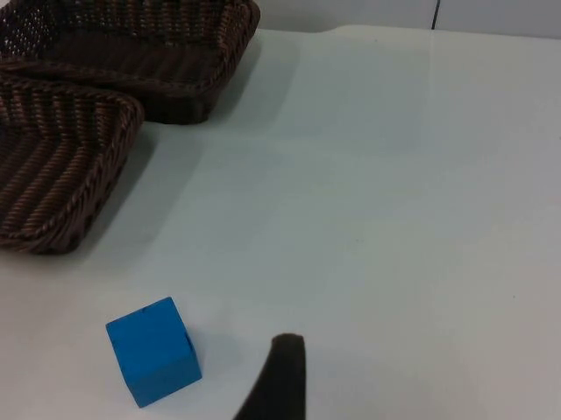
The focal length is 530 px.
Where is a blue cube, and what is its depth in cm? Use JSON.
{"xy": [153, 360], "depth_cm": 36.5}
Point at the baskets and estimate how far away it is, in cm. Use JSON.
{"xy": [187, 74], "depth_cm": 62.6}
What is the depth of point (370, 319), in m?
0.435
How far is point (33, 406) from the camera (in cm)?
39.4
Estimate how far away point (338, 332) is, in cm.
42.8
